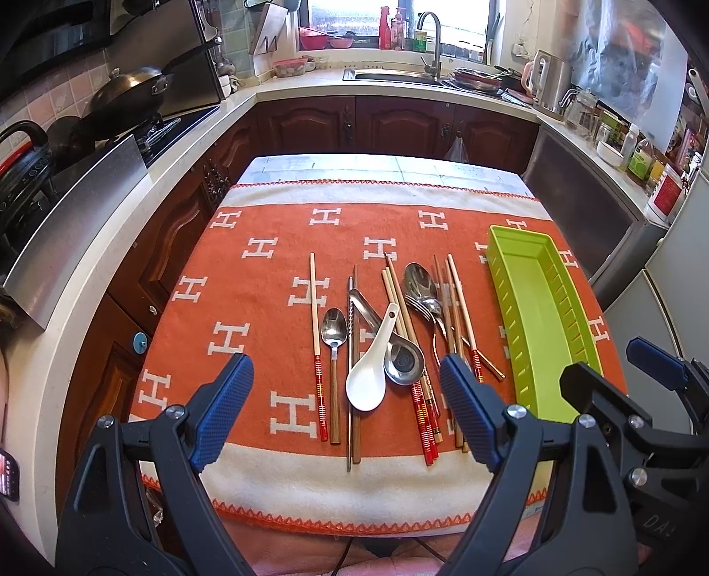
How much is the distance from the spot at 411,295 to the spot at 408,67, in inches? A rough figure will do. 53 inches
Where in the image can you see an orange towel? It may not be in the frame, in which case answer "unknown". 248,275
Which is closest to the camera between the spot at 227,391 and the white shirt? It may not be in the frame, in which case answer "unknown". unknown
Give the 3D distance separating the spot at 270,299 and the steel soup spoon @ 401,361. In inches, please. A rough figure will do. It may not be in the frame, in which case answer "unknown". 7 inches
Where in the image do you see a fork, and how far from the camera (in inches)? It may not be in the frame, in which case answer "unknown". 419,307, 12 inches
